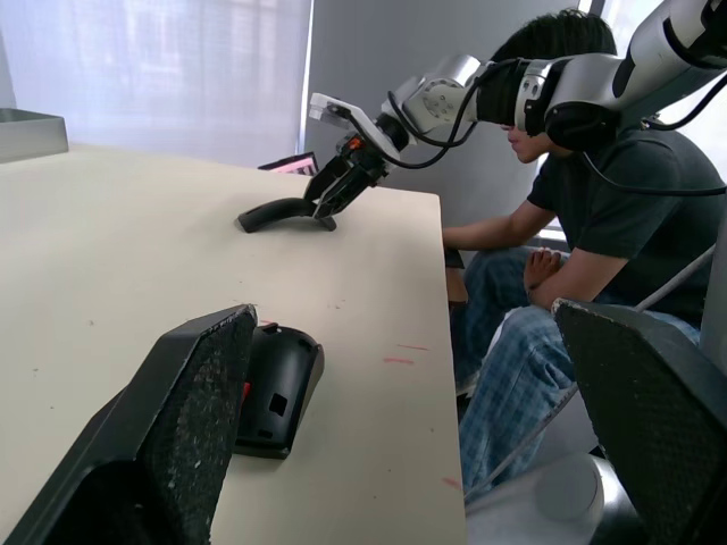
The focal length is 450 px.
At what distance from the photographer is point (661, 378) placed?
0.07 m

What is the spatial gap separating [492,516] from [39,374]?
1.213ft

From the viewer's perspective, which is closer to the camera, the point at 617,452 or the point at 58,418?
the point at 617,452

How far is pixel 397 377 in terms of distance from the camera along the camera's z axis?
0.28m

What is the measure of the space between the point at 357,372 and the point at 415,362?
4.2cm

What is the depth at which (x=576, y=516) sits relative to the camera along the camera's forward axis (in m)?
0.34

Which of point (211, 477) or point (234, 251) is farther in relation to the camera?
point (234, 251)

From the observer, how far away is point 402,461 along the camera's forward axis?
0.22 metres

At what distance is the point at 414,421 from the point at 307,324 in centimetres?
11.6

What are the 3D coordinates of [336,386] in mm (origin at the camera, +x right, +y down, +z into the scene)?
(-18, 66, 266)

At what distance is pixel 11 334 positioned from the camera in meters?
0.27

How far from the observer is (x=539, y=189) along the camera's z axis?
1096mm

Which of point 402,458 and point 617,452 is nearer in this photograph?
point 617,452

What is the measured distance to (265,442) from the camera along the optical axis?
20.3 centimetres

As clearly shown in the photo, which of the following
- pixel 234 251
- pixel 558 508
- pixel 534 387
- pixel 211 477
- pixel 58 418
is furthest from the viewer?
pixel 534 387

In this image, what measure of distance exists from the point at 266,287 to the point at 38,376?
0.17 metres

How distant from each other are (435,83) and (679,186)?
58.1 cm

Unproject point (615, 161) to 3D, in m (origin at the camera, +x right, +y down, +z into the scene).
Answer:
(0.452, -0.210, 0.800)

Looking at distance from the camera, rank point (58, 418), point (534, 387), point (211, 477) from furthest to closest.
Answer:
point (534, 387) > point (58, 418) > point (211, 477)

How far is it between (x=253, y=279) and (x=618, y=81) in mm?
341

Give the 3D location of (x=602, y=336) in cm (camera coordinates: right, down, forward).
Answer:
(4.4, 1.1, 8.3)

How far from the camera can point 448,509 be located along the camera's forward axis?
0.20 m

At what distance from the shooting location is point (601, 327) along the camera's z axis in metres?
0.08
